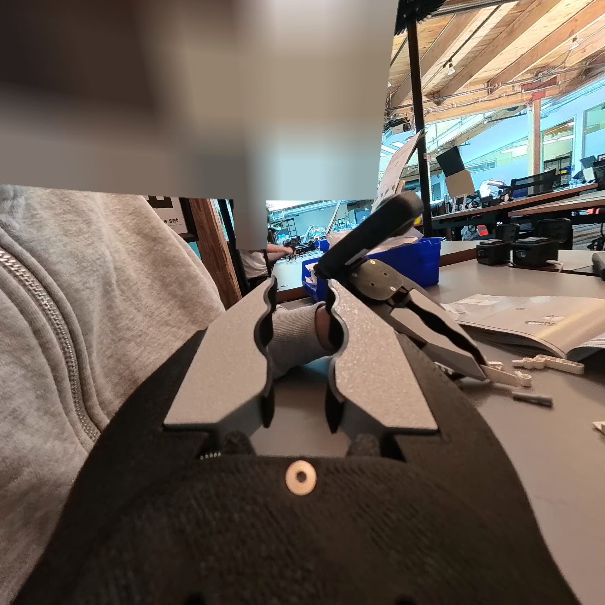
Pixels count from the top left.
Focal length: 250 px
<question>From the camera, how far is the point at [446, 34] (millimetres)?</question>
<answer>3799</answer>
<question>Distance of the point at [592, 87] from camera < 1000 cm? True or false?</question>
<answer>true</answer>
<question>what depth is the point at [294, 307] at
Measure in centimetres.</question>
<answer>65.6</answer>
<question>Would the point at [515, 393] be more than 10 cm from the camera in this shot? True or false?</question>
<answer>true</answer>
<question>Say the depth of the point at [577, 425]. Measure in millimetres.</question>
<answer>177</answer>
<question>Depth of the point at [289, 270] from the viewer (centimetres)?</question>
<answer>123.9</answer>
